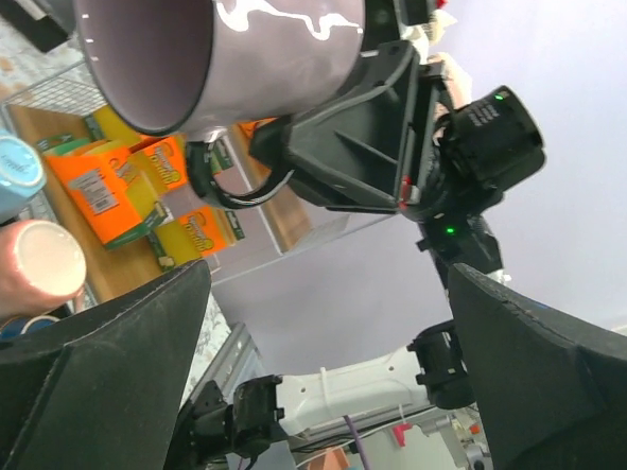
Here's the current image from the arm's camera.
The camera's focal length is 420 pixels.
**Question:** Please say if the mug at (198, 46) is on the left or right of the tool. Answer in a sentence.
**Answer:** Measured against the claw, the mug at (198, 46) lies left.

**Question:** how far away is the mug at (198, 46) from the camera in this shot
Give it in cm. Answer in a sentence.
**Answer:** From where the picture was taken, the mug at (198, 46) is about 18.8 centimetres away.

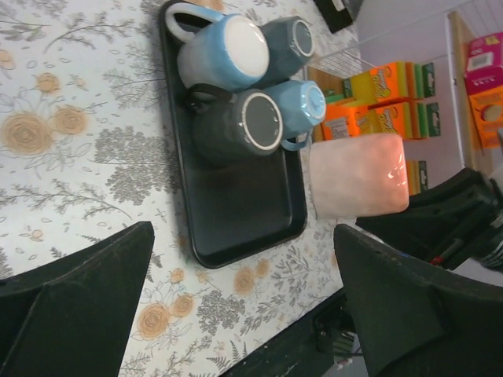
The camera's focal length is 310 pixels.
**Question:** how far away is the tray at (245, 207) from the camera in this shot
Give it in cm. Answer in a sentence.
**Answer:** From where the picture was taken, the tray is about 46.8 centimetres away.

